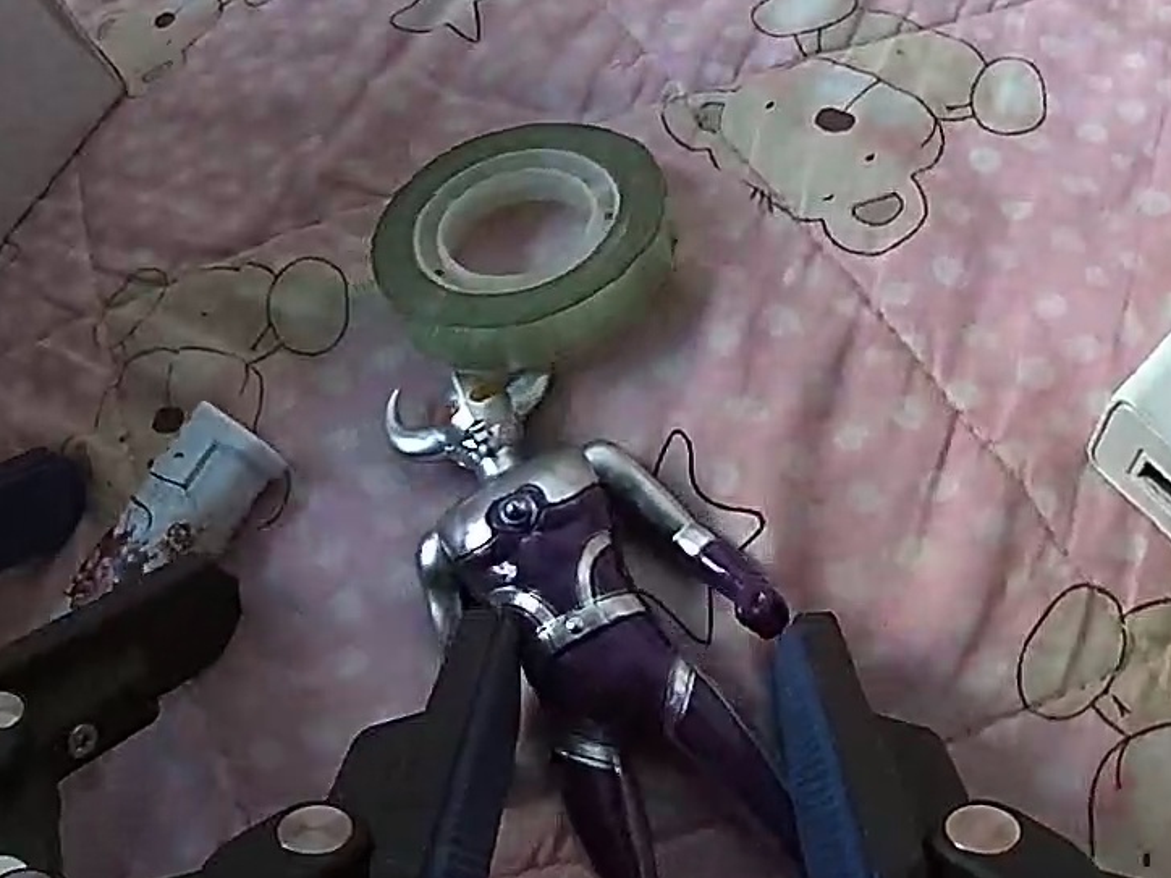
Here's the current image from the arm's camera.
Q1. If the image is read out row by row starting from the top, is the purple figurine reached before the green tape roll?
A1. no

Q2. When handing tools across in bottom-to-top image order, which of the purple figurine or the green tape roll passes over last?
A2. the green tape roll

